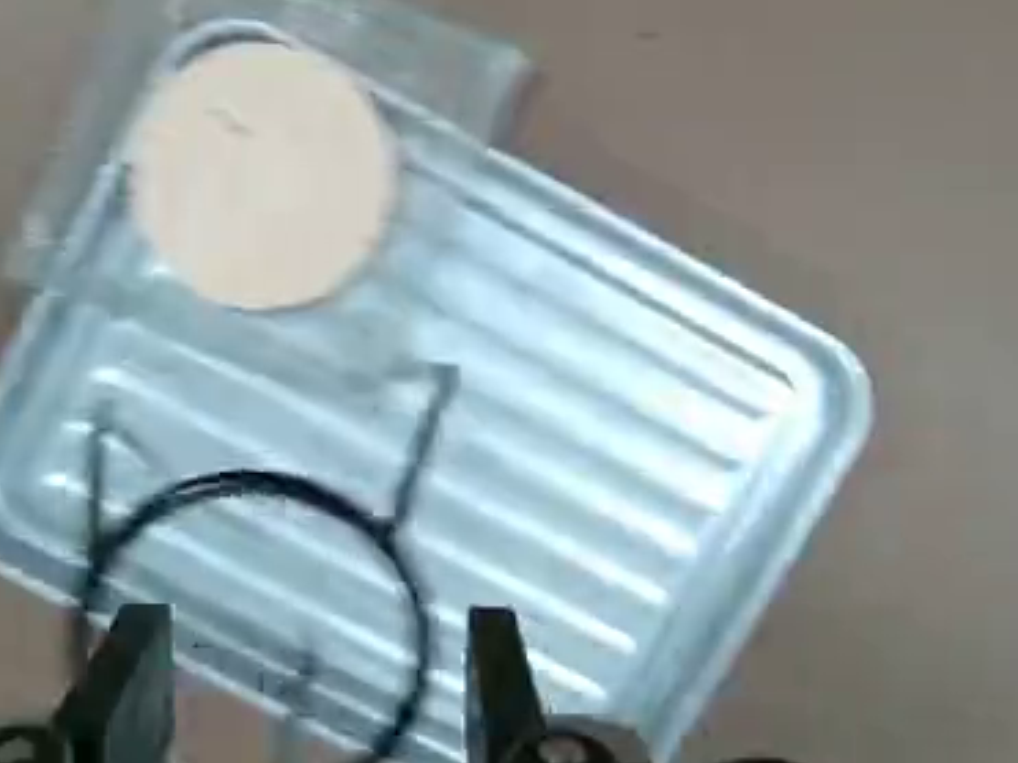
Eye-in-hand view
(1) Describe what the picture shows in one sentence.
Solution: A pale, round disc sits at one corner of a ridged, light-colored tray on a brown surface, with a black ring-shaped stand with legs and dark gripper fingers near the bottom.
(2) Quick check: width of the round tan disc @ (256, 171), in centimeters? Answer in a sentence.
Solution: I'd put it at 8.4 cm.
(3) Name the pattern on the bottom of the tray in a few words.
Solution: Parallel raised ridges
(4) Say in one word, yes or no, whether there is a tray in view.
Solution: Yes
